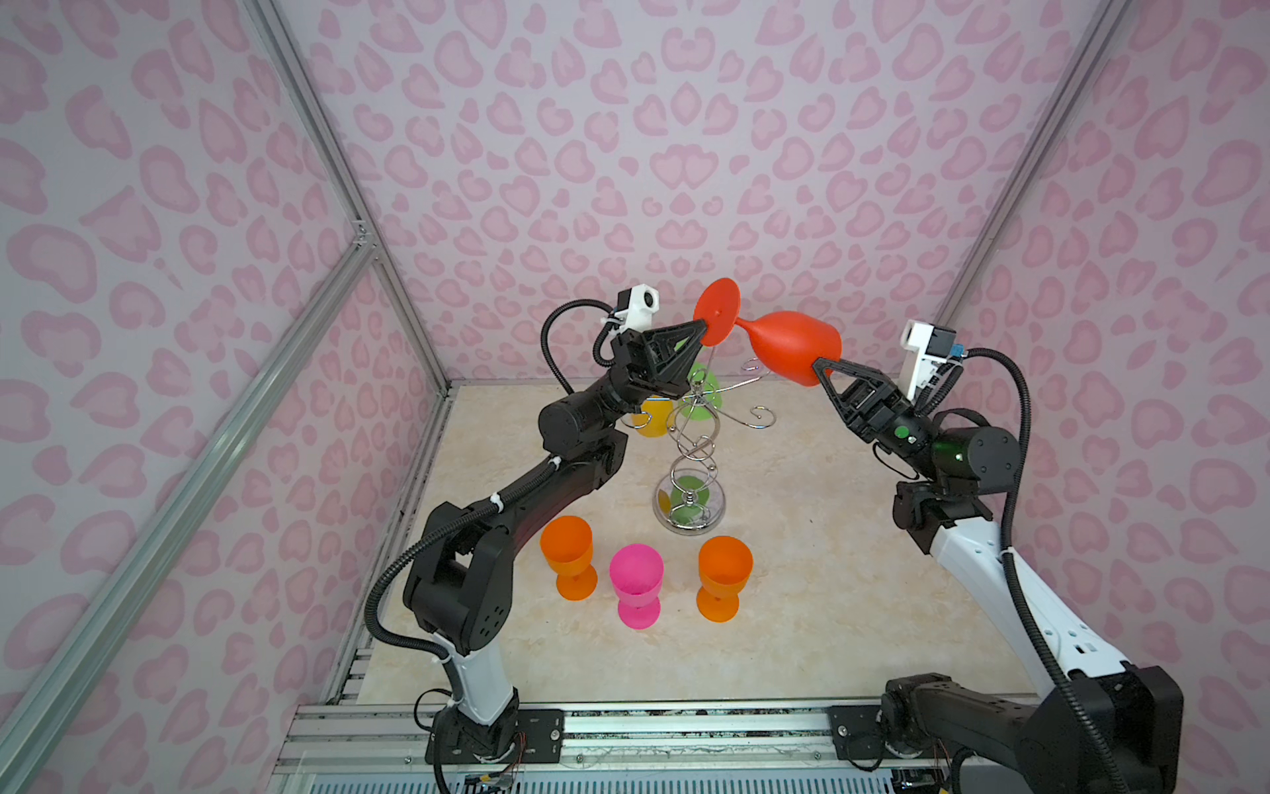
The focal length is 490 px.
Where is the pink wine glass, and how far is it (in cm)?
(638, 587), 73.0 cm
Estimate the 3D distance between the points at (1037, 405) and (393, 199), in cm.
122.8
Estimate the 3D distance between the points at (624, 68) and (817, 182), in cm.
38.9
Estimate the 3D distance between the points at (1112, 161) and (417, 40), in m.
1.052
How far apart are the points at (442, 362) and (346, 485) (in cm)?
40.3
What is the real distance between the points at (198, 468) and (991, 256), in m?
1.320
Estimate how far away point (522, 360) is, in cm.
121.2
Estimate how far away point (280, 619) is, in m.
0.744
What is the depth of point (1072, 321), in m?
0.813
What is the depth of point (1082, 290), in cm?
79.5
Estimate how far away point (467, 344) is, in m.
1.175
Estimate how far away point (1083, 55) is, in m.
0.737
